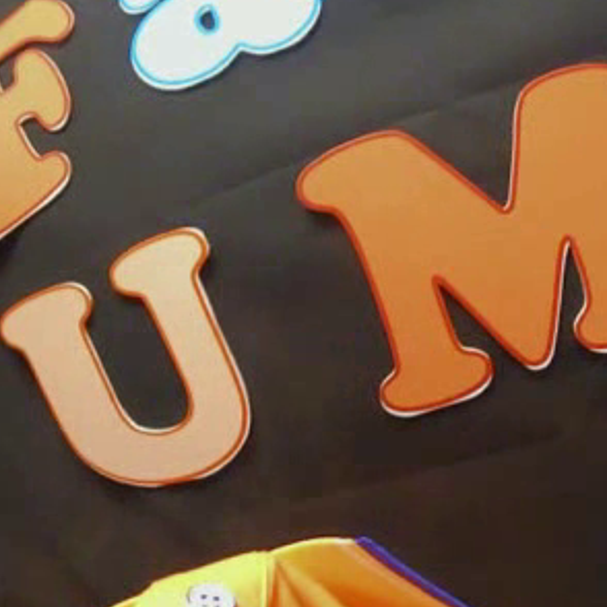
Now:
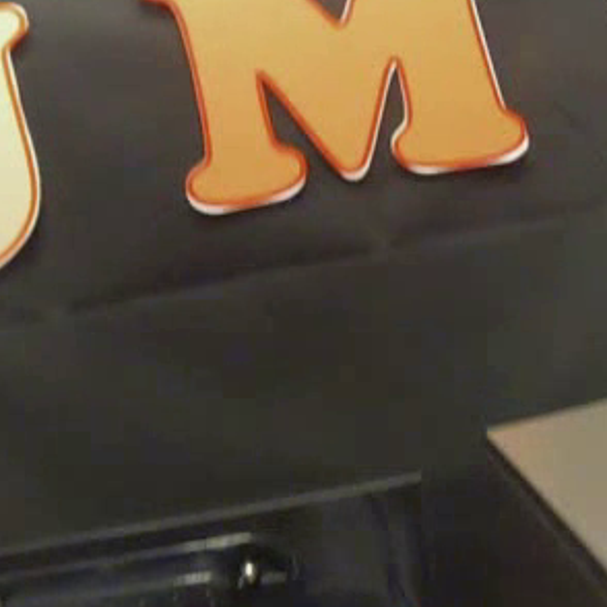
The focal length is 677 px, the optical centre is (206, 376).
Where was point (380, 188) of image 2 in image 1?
[567, 372]
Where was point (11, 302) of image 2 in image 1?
[239, 493]
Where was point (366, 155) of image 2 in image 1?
[549, 345]
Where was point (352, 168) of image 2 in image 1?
[536, 360]
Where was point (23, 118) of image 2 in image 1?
[222, 338]
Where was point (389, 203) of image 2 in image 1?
[578, 379]
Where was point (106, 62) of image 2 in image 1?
[287, 271]
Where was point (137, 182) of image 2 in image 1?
[335, 387]
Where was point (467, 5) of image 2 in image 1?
out of view
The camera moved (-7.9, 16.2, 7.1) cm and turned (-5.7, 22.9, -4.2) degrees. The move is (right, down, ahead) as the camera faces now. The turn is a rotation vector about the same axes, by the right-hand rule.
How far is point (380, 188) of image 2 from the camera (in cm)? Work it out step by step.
In image 1: (567, 372)
Lens distortion: too large to triangulate
Depth by eye ≈ 64.6 cm
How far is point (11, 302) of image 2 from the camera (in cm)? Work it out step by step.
In image 1: (239, 493)
Lens distortion: too large to triangulate
Depth by eye ≈ 69.3 cm
